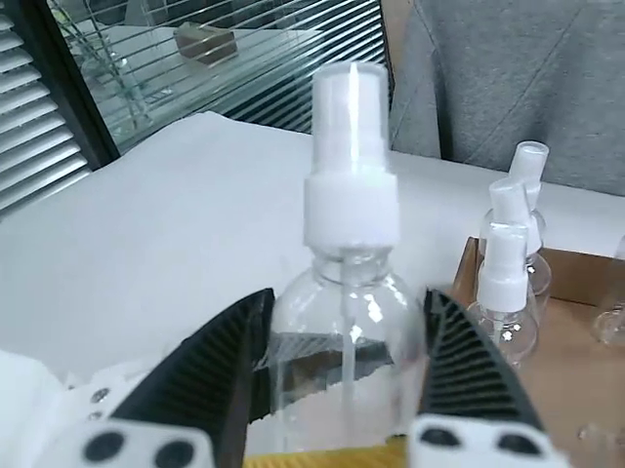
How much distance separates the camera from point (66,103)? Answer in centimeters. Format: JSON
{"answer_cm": 58.6}
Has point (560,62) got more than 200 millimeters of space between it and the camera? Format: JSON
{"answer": true}
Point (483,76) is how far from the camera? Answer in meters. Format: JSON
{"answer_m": 0.477}
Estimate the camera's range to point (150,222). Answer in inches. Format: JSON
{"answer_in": 20.4}
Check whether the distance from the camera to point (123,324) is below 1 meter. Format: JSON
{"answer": true}
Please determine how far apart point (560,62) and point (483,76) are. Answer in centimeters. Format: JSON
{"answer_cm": 7.9}
